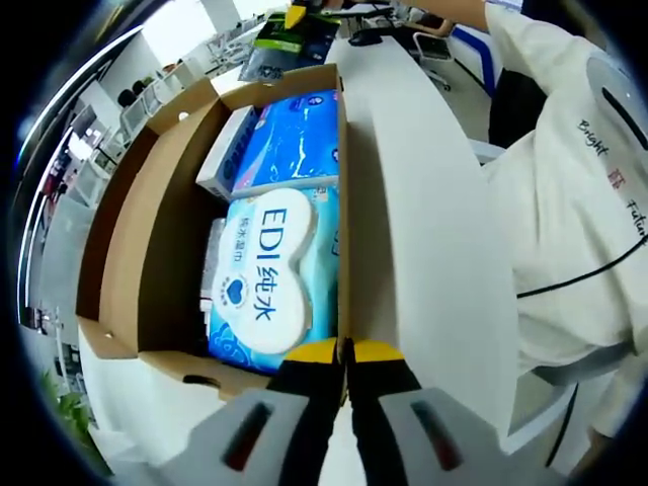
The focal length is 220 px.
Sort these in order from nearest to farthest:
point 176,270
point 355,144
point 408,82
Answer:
point 176,270 < point 355,144 < point 408,82

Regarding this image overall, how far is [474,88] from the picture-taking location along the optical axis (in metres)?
1.302

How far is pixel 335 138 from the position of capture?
6.48 inches

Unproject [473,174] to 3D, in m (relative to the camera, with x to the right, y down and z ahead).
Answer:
(0.152, -0.082, 0.199)

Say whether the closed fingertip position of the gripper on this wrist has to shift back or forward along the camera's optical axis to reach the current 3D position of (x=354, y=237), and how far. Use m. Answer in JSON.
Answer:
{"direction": "forward", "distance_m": 0.071}

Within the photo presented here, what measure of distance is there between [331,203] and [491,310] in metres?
0.168

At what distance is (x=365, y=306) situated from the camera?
0.173 m

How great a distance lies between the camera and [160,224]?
131 mm

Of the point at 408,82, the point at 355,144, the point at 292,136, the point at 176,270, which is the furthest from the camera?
the point at 408,82

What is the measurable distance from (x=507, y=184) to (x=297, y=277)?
9.55 inches

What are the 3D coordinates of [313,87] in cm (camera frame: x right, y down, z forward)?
(-3.0, -18.1, 19.3)

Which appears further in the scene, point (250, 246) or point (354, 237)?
point (354, 237)

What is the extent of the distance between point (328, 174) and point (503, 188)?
0.649ft

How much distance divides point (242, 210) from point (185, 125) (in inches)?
6.96

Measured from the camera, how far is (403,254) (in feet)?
0.599

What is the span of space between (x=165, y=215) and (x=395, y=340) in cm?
22.2

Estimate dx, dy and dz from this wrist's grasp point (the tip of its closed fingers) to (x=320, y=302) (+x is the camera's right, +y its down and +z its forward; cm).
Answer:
(-0.9, -1.6, 0.3)

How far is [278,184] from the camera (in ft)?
0.519

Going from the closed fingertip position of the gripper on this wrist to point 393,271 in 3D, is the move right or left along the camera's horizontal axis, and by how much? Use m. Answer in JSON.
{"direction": "right", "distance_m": 0.049}

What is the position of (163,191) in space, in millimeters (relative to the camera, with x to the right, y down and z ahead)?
(-156, -48, 136)

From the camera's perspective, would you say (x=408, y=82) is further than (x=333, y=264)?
Yes

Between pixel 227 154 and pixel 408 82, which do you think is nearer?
pixel 227 154

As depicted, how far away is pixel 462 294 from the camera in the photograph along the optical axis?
162 mm

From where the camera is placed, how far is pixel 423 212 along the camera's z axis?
0.634 feet

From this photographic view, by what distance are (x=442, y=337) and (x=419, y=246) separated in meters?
0.083

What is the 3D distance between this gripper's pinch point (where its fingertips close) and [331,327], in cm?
0.3

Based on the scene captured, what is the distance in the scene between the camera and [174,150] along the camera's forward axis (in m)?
0.161
